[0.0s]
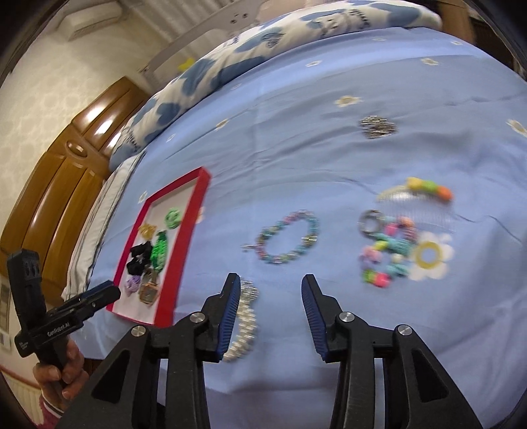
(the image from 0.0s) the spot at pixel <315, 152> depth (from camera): 26.4 centimetres.
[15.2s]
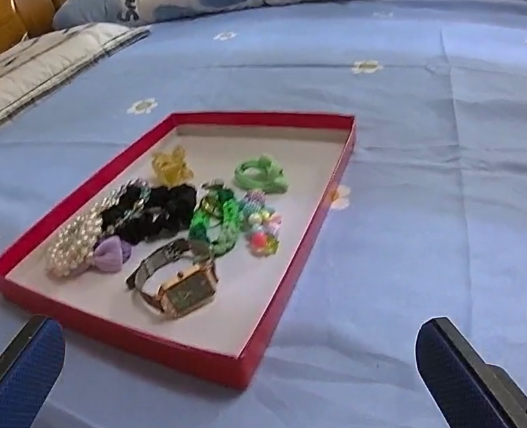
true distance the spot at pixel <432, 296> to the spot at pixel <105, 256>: 22.3 centimetres.
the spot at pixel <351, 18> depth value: 76.4 centimetres.
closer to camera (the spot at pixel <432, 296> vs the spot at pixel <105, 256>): The spot at pixel <432, 296>.
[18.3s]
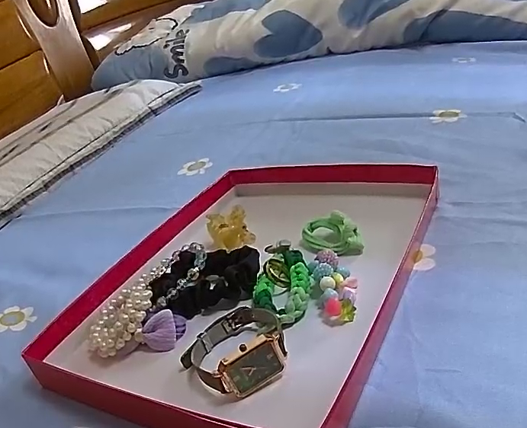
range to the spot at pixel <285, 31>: 98.3 centimetres.
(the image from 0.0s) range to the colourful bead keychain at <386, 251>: 15.1 centimetres.
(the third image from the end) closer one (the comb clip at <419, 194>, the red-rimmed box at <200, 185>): The comb clip.
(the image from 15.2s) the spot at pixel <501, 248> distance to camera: 26.1 centimetres.
